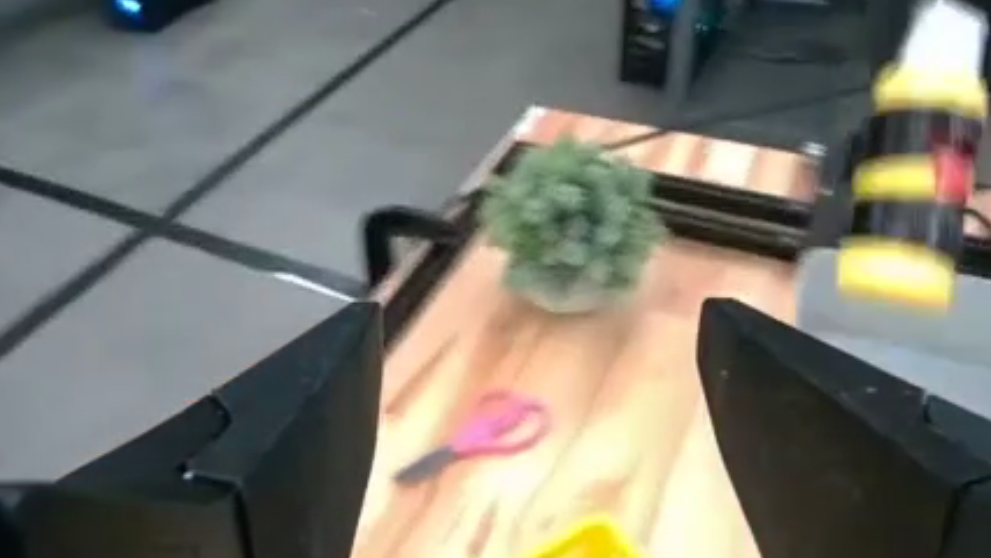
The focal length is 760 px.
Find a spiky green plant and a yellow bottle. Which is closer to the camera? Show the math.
Spiky green plant: at (575, 217), depth ≈ 57.6 cm
Yellow bottle: at (910, 152), depth ≈ 23.6 cm
Comparison: 23.6 < 57.6
Closer: yellow bottle
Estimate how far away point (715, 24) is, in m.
2.64
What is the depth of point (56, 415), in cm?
172.6
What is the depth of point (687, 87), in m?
2.38
